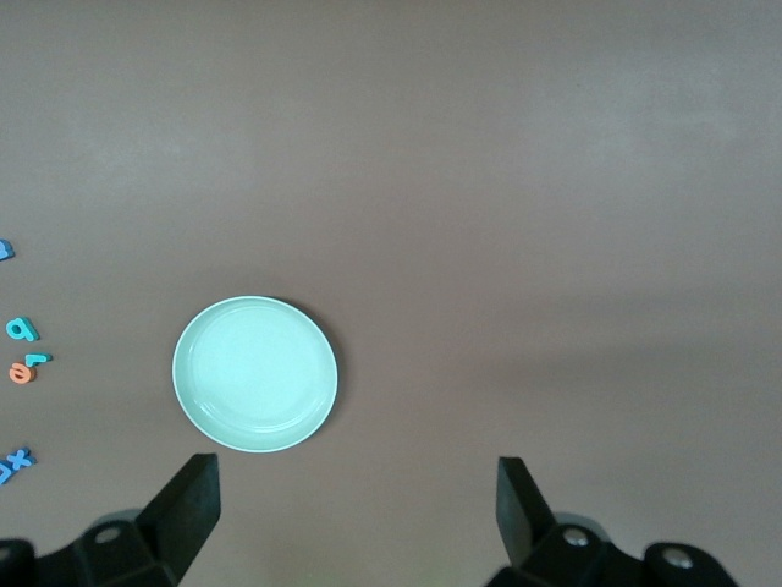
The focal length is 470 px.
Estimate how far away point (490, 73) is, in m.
0.535
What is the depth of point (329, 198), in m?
0.556
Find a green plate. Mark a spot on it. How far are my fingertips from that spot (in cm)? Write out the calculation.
Where the fingertips would meet: at (362, 467), depth ≈ 16.4 cm
Green plate: at (254, 373), depth ≈ 58.7 cm
Forward = object depth − fingertip depth = 58.7 − 16.4 = 42.3 cm
Right of the fingertips ≈ -16.2 cm
Down from the fingertips ≈ 3.7 cm
Straight-line distance = √(forward² + right² + down²) = √(42.3² + (-16.2)² + 3.7²) = 45.4 cm
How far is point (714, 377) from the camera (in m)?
0.609
